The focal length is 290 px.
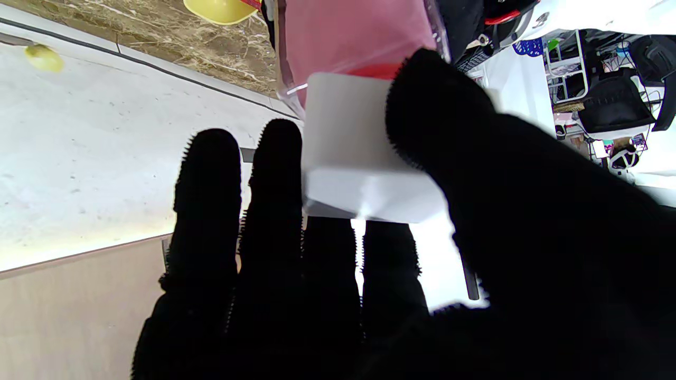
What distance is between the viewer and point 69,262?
0.35 metres

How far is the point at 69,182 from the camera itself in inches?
14.53

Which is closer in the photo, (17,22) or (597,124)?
(17,22)

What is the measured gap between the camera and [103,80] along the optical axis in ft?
1.49

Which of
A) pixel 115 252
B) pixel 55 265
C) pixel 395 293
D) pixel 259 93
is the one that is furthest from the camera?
pixel 259 93

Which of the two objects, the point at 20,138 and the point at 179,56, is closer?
the point at 20,138

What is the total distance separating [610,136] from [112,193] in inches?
188.89

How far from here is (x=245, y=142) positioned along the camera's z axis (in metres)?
0.69

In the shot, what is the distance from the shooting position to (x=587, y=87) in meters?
3.46

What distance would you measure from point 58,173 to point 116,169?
6.9cm

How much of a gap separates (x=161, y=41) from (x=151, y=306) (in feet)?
1.48

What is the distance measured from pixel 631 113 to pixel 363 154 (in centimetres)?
485.9

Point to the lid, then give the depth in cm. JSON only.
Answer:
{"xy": [358, 153], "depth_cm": 7.7}

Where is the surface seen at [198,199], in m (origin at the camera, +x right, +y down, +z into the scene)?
(-0.040, 0.003, 0.089)

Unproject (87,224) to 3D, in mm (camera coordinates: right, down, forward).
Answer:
(-315, 46, 375)

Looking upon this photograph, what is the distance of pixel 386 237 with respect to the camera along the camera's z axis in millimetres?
119

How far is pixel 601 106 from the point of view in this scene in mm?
3435

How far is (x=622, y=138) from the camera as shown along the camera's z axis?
338.2 cm
